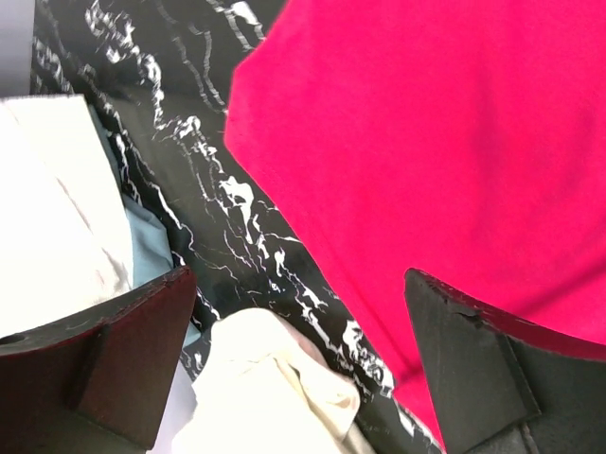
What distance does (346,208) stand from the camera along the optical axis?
234 mm

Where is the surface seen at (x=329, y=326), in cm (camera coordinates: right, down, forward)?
(1.9, 7.0, 26.8)

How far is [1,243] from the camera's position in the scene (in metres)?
0.334

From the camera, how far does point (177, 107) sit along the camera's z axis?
0.325 m

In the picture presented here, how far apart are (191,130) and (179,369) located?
0.300 m

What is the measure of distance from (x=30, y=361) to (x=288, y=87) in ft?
0.697

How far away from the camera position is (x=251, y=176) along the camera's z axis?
0.885 ft

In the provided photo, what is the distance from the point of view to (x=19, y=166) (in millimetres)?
372

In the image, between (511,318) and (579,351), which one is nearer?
(579,351)

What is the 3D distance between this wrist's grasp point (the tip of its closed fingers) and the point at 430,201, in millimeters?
92

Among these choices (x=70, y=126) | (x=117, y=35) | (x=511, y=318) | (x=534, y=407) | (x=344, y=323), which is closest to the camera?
(x=534, y=407)

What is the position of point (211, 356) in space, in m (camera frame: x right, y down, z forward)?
(-0.092, 0.124, 0.363)

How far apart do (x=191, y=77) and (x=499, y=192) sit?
0.251 m

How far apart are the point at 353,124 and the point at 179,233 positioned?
22.3cm

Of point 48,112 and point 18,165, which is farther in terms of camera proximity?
point 48,112

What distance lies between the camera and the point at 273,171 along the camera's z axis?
0.853 ft

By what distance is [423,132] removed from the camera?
0.192 m

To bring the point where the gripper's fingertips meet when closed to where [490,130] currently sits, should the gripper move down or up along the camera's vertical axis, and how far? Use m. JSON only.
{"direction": "up", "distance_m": 0.066}

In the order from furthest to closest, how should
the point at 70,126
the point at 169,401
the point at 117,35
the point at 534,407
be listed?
the point at 169,401
the point at 70,126
the point at 117,35
the point at 534,407

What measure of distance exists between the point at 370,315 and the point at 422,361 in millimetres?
109

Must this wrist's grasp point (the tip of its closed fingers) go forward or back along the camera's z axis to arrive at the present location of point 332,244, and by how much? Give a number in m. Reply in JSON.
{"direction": "forward", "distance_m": 0.097}

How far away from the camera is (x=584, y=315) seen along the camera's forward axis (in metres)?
0.165

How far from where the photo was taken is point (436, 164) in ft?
0.630

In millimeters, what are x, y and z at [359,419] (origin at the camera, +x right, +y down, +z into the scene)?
(41, 140, 271)

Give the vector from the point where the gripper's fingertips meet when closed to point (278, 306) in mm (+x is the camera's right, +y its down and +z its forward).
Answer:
(-19, 43, 149)

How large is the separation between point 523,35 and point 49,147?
17.04 inches

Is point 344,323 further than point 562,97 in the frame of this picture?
Yes
